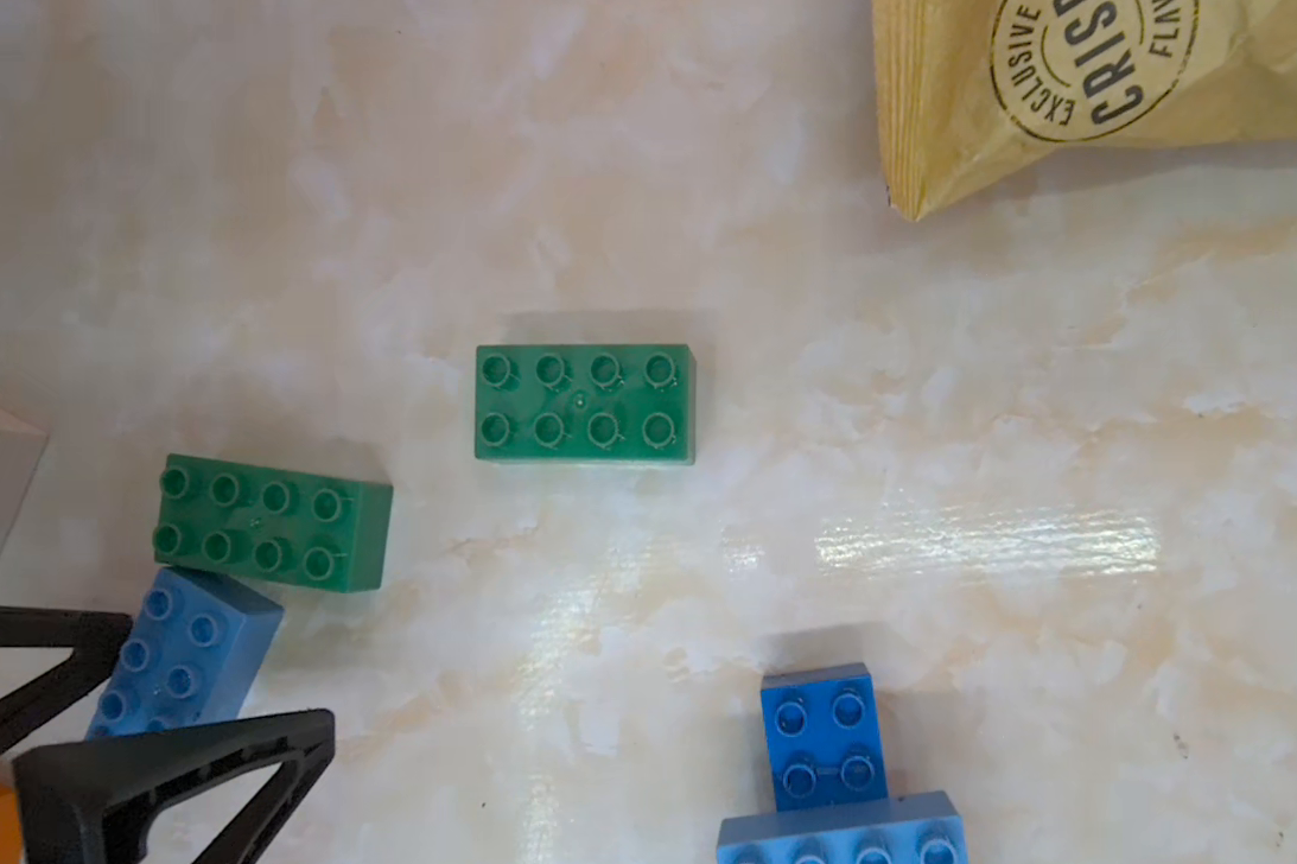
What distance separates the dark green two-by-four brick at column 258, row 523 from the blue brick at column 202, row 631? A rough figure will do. 3 cm
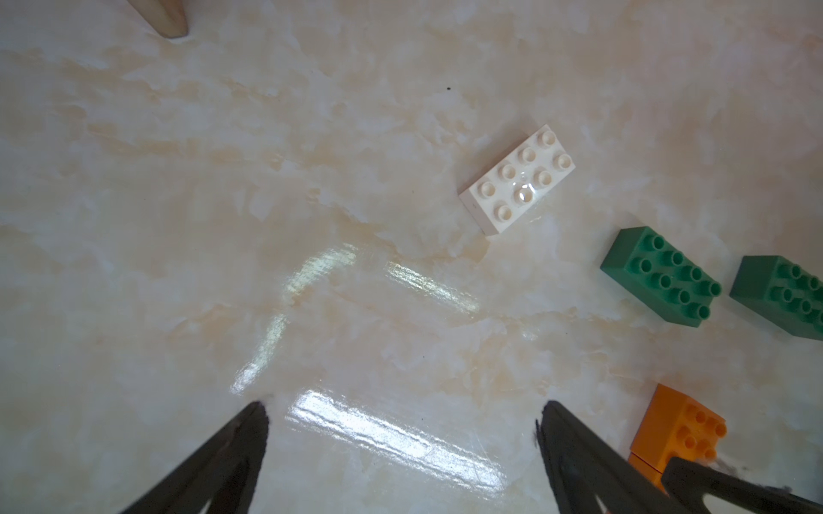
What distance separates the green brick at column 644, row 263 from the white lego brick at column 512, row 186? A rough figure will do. 10 cm
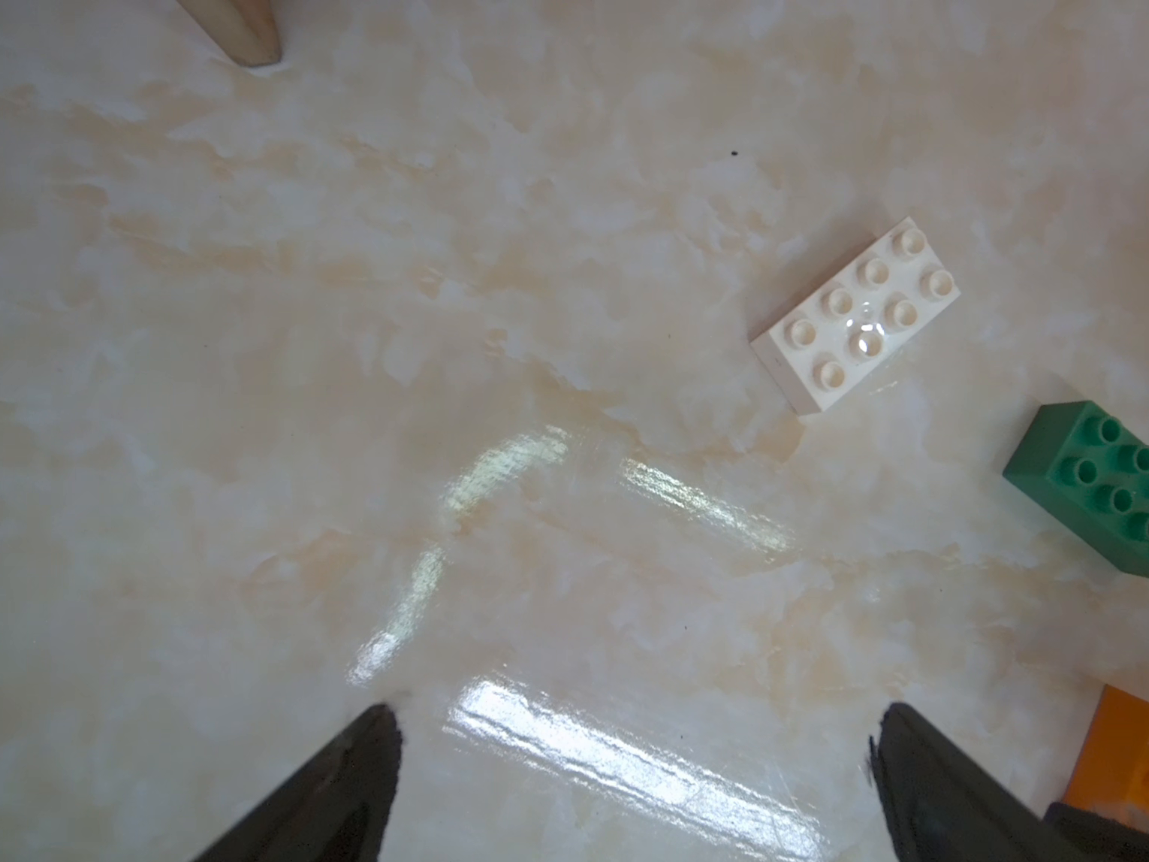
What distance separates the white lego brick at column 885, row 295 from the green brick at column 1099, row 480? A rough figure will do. 10 cm
